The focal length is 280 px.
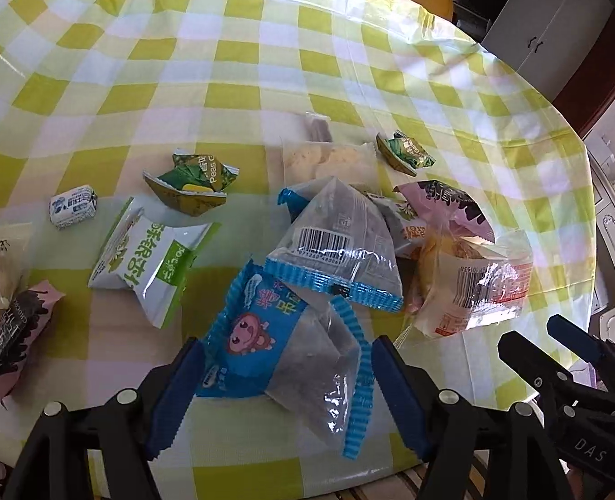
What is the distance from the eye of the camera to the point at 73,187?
0.151m

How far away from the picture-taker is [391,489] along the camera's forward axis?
11.5 cm

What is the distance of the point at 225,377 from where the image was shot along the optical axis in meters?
0.112

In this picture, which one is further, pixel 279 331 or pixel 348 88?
pixel 348 88

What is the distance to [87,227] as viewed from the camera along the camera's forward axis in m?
0.141

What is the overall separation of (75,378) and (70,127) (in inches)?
8.88

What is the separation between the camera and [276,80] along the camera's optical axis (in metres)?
0.285

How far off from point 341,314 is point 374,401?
0.218ft

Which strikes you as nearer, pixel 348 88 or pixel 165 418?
pixel 165 418

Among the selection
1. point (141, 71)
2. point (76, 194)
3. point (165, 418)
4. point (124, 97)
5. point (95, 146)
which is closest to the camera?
point (165, 418)

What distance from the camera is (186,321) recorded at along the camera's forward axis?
136 mm

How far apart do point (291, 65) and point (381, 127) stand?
14.4 centimetres

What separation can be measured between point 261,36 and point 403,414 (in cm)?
43.7

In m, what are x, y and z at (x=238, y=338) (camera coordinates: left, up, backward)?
(0.031, -0.039, -0.118)

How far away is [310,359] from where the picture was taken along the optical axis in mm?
115

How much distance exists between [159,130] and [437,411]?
0.852 feet

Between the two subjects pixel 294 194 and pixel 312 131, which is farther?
pixel 312 131

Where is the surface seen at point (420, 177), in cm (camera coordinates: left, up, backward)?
(-11.7, 7.6, -26.6)

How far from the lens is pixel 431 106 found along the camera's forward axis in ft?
1.190

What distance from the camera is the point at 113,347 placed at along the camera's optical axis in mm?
116

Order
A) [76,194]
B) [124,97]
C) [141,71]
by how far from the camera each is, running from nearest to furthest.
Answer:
[76,194], [124,97], [141,71]

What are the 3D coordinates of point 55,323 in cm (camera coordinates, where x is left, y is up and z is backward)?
(14.5, -4.0, -10.7)

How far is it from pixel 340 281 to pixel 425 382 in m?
0.073
